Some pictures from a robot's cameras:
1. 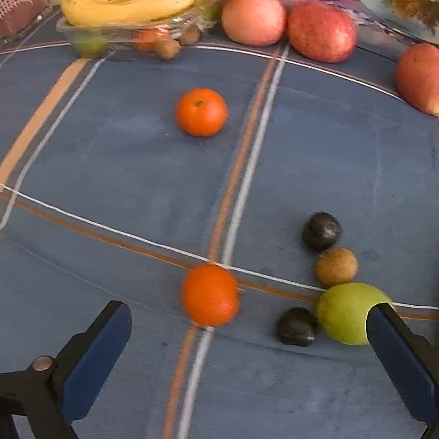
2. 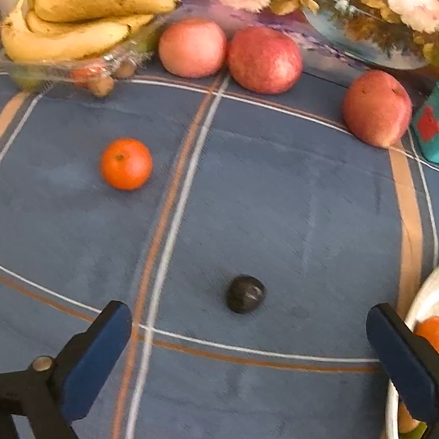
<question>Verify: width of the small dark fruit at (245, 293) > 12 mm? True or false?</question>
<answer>True</answer>
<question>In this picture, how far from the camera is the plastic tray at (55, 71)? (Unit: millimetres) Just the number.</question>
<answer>192</answer>
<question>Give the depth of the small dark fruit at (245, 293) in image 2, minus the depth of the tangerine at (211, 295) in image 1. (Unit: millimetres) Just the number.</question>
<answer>27</answer>
